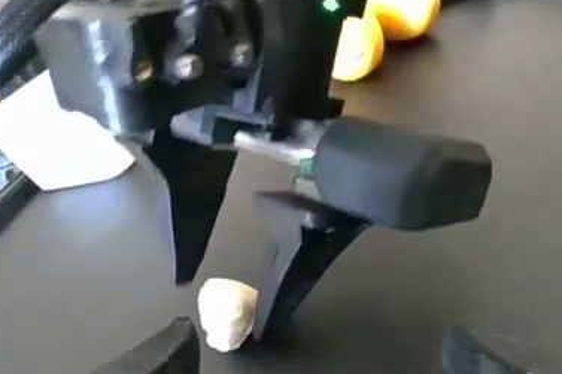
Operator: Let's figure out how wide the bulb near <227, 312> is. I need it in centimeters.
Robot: 2.5 cm
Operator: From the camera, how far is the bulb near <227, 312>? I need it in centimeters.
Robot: 20.3 cm
